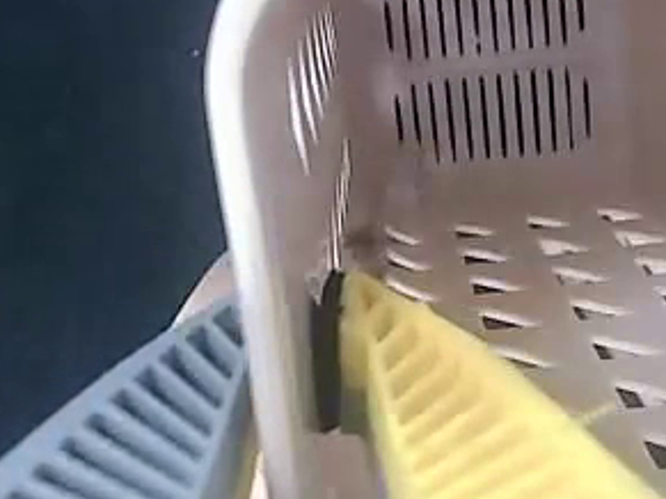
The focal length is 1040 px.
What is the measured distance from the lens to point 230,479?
0.105 metres

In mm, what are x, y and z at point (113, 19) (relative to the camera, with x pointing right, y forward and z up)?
(-50, 239, 53)

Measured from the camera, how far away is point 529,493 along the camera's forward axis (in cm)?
9.4

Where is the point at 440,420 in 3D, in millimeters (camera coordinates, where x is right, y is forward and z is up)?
(11, 104, -17)

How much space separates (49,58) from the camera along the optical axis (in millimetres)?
242

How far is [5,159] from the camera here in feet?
0.814

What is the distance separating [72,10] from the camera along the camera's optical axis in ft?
0.785

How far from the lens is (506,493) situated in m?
0.094

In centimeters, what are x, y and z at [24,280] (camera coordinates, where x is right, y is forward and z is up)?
(-7.3, 25.5, -0.7)

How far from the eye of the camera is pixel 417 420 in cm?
10.5

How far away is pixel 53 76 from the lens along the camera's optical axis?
24.3cm

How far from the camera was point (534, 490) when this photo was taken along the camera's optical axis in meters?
0.094
